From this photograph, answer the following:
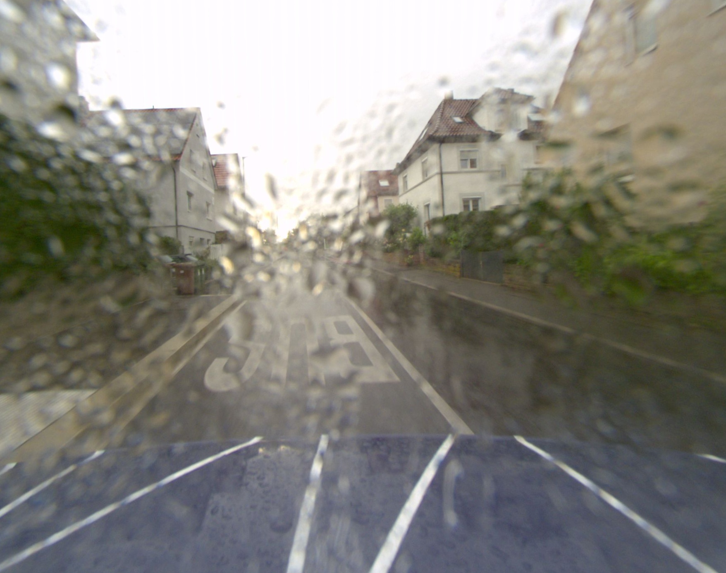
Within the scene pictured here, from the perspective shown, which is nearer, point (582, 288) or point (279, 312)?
point (582, 288)

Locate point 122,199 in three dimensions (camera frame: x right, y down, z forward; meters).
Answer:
(-5.50, -1.97, 7.89)

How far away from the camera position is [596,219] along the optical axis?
335 inches

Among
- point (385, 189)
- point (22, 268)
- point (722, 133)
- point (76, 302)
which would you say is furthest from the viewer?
point (385, 189)

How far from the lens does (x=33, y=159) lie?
505 cm

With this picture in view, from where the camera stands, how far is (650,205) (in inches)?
355

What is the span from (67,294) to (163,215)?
14.4 meters

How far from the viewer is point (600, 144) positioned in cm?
1016

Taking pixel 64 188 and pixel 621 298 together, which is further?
pixel 621 298

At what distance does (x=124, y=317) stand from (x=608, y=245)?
10.5 meters

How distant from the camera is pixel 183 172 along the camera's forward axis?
1961cm

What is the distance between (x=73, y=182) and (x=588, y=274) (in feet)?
32.8

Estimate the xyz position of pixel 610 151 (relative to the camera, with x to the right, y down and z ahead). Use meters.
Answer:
(6.33, -3.52, 10.09)

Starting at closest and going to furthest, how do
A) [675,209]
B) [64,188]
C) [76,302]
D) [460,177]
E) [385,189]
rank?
[64,188] < [76,302] < [675,209] < [460,177] < [385,189]

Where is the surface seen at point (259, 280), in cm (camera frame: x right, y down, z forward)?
(-513, -32, 1795)

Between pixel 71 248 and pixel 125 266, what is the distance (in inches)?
89.7

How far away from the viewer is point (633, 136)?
927 centimetres

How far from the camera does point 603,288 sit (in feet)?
25.2

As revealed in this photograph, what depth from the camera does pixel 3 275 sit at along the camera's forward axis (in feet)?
15.2

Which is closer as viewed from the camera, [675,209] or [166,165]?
[675,209]

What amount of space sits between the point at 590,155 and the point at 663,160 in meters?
2.16

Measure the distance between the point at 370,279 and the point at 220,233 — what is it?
1813cm

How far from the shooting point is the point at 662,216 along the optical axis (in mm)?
8767
